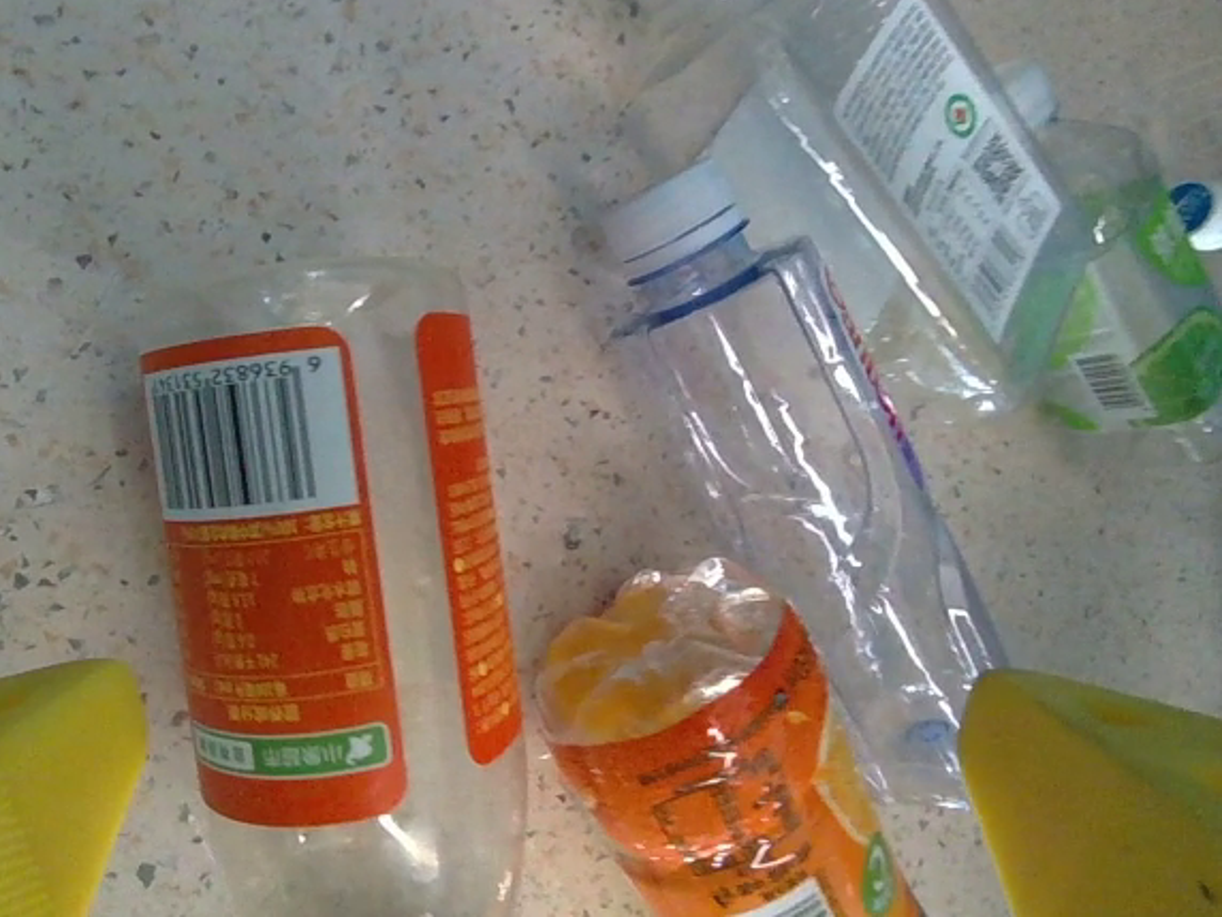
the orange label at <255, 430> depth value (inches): 5.0
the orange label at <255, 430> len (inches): 3.0
